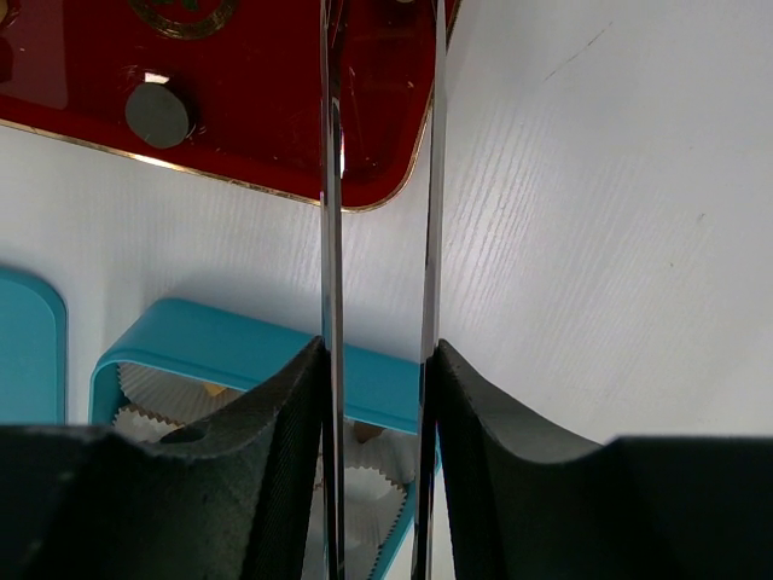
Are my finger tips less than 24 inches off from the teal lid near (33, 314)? yes
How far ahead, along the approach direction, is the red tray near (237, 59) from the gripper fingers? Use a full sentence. Only counting the approach direction, the red tray near (237, 59) is forward of the fingertip plane by 0.138 meters.
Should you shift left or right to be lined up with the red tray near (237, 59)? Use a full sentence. In this image, the red tray near (237, 59) sits on the gripper's left.
